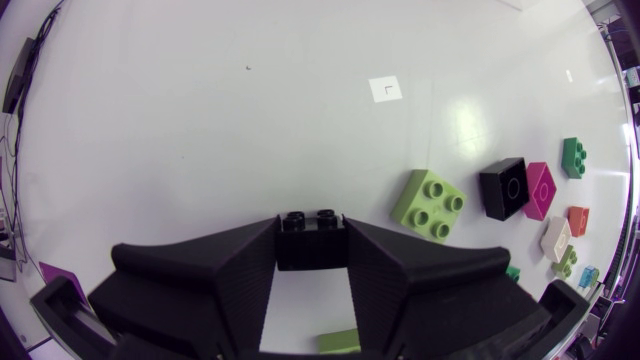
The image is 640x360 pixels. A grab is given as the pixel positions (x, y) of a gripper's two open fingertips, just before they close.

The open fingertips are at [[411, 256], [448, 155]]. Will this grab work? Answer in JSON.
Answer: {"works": true}

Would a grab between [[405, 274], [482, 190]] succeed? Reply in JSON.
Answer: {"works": false, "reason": "slips"}

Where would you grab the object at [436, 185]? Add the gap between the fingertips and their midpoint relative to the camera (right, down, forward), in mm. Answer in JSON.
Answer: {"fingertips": [[388, 182], [455, 225]], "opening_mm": 54, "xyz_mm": [66, 25, 117]}

